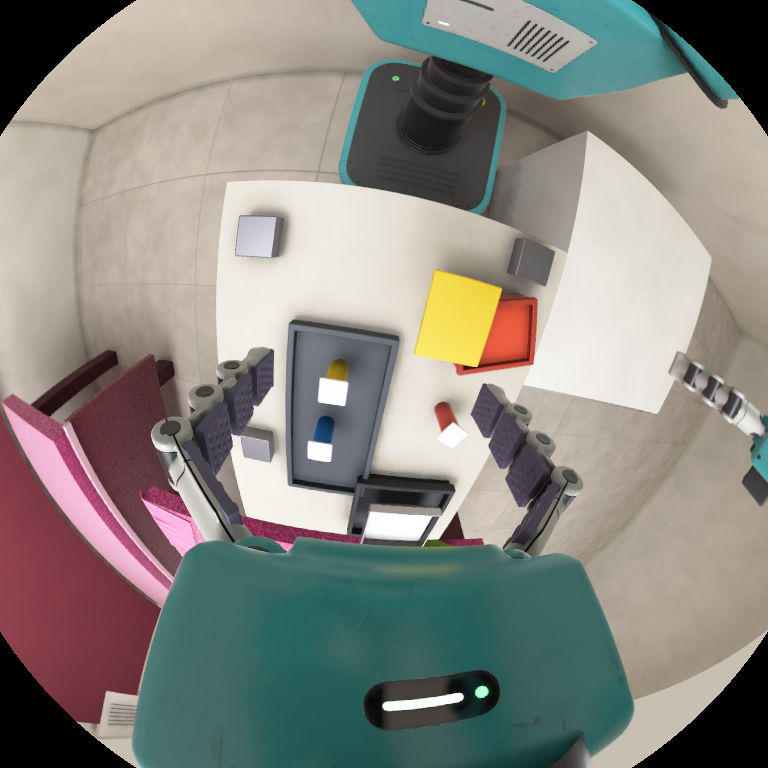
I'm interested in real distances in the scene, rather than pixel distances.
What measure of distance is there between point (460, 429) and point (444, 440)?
0.03m

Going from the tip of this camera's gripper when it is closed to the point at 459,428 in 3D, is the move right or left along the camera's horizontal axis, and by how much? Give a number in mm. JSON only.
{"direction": "right", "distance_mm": 107}

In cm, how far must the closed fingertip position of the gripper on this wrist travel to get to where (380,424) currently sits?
27.9

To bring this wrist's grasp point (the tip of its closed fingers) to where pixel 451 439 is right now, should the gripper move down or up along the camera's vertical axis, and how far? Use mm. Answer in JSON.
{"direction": "down", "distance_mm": 79}

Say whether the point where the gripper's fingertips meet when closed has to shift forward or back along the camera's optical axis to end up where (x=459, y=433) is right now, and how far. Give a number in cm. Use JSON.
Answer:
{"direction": "forward", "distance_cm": 22.3}

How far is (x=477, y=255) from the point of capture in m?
0.33

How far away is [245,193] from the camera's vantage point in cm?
27.1

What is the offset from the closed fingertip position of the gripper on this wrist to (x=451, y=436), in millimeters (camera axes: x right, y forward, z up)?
(98, 225, -74)

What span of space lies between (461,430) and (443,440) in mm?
29

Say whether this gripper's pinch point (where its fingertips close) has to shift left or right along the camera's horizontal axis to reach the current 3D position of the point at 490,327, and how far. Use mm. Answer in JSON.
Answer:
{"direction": "right", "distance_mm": 130}

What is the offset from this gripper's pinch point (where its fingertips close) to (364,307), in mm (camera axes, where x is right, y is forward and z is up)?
(-23, 208, 102)

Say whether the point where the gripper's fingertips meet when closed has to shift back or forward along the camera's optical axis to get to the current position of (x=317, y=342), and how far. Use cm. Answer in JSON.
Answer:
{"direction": "forward", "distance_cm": 22.0}

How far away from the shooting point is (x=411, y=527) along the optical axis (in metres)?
0.51

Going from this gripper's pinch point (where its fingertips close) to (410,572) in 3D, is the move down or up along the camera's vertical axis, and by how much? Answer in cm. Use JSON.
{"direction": "down", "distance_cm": 3.2}

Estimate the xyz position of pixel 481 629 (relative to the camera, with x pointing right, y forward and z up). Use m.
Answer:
(0.015, 0.029, -0.038)

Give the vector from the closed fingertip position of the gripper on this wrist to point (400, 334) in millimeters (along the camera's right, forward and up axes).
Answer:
(26, 228, 68)

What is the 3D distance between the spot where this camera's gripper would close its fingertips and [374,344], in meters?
0.23

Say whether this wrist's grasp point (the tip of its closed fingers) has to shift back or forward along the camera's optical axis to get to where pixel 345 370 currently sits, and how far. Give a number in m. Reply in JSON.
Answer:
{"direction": "forward", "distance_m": 0.214}

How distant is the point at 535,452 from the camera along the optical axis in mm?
99

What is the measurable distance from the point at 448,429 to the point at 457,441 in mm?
28
